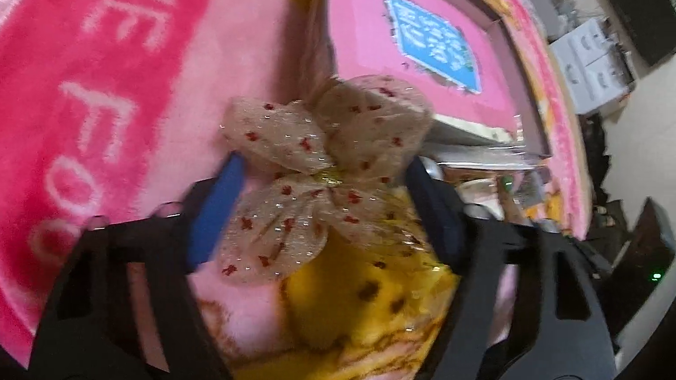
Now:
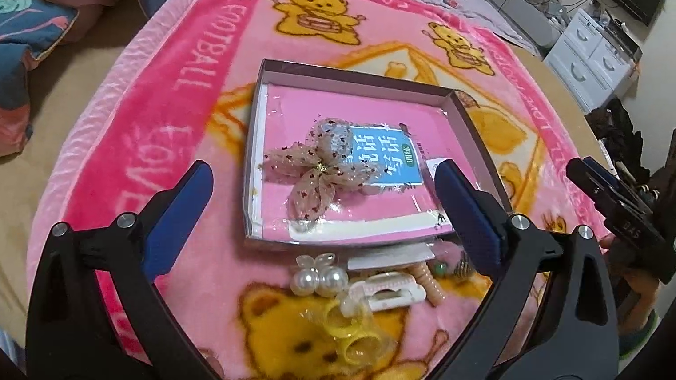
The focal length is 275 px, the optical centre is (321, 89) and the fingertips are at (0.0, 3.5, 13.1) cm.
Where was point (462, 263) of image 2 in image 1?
[524, 185]
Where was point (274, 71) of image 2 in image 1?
out of view
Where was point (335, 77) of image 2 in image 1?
out of view
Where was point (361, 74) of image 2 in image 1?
out of view
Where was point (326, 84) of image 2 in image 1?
out of view
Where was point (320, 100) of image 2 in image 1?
out of view
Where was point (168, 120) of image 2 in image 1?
out of view
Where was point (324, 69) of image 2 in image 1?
out of view
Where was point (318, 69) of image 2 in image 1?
out of view
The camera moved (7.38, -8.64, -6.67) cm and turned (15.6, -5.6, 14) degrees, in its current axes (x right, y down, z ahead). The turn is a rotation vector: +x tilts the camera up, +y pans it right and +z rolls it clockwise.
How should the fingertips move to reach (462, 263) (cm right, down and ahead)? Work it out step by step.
Same point in image 1: (524, 185)
Lens distortion: too large to triangulate
Depth ~ 20.6 cm
Right of the camera ~ 14.0 cm
Down from the camera ~ 17.4 cm
Offset = (right, down, depth) - fingertips = (14.0, 17.4, 20.6) - (0.0, 3.5, 13.1) = (14.0, 13.9, 7.5) cm
Between the fingers? no
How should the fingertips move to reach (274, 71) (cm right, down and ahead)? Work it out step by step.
Same point in image 1: out of view, so can't triangulate
Depth ~ 35.5 cm
Right of the camera ~ -6.2 cm
Down from the camera ~ -2.4 cm
Offset = (right, down, depth) - fingertips = (-6.2, -2.4, 35.5) - (0.0, 3.5, 13.1) = (-6.2, -5.9, 22.4) cm
Between the fingers? no
